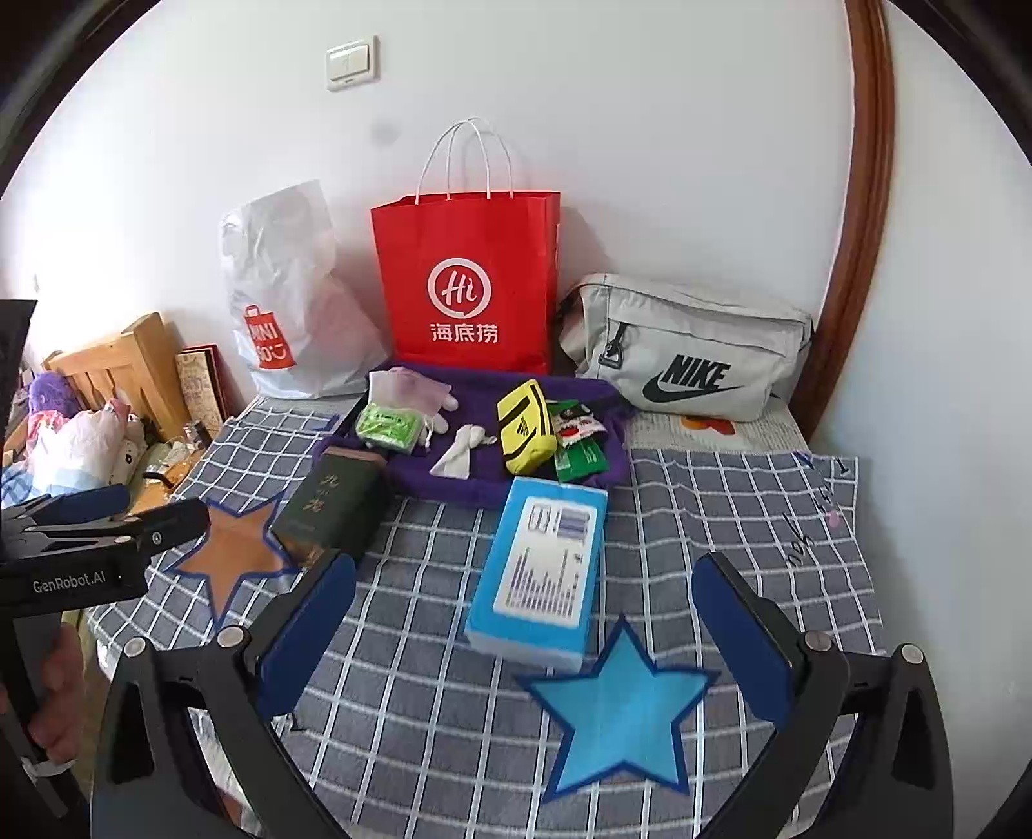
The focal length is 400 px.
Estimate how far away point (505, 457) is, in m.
0.459
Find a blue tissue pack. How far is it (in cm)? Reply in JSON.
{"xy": [538, 568], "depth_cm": 29.9}
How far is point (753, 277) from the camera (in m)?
0.528
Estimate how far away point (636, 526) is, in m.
0.398
